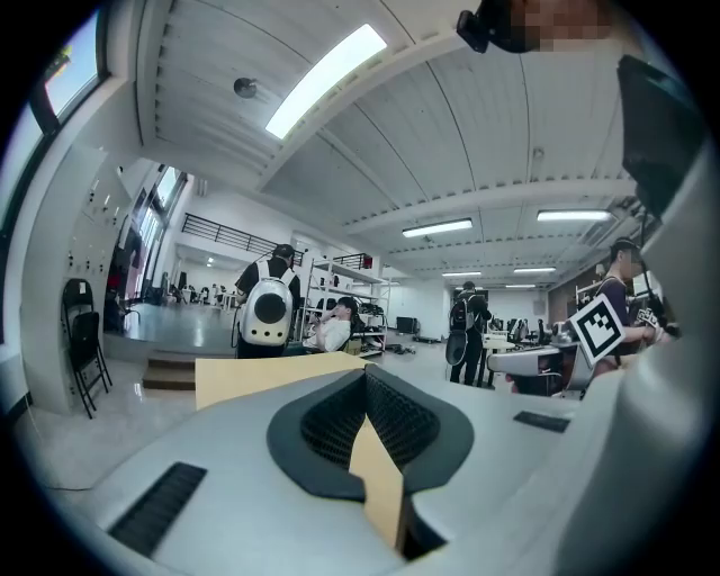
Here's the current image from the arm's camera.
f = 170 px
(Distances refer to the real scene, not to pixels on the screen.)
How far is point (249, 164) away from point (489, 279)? It comes to 7.22 m.
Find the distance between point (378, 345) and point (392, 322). approx 2.34 m
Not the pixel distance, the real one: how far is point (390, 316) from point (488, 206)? That's roughly 4.69 m.
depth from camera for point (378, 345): The camera is 3.82 m from point (378, 345).
